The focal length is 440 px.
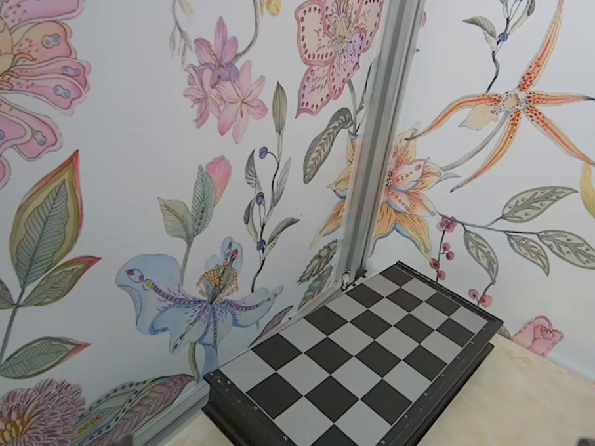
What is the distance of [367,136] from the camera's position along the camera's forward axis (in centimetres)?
58.1

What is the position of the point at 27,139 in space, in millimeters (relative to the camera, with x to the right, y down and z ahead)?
(-153, -46, 278)

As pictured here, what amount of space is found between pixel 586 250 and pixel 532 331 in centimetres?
12.7

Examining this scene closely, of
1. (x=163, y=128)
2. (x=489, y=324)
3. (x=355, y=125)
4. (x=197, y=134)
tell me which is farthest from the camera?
(x=355, y=125)

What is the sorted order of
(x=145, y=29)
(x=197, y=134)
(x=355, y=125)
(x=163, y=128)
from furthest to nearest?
(x=355, y=125)
(x=197, y=134)
(x=163, y=128)
(x=145, y=29)

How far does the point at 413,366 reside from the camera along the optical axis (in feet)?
1.401

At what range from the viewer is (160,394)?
45.3 centimetres

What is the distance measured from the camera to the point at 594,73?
431 millimetres

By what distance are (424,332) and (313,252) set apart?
18.4cm

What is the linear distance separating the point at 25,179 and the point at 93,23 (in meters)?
0.095

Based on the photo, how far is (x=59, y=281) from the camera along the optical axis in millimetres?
327

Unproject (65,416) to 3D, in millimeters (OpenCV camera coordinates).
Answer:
(-177, 142, 374)

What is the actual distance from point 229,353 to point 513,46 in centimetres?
46.2

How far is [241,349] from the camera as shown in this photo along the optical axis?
1.769 feet

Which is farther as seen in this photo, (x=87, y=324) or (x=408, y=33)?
(x=408, y=33)

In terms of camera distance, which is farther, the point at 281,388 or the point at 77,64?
the point at 281,388

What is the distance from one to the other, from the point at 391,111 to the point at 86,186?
0.378 meters

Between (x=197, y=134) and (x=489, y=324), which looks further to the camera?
(x=489, y=324)

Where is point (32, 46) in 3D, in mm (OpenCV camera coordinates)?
(-142, -90, 262)

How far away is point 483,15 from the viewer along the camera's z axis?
485 millimetres

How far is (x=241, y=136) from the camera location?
409 mm

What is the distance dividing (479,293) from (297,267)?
251 millimetres

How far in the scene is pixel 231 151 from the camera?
40.7 centimetres
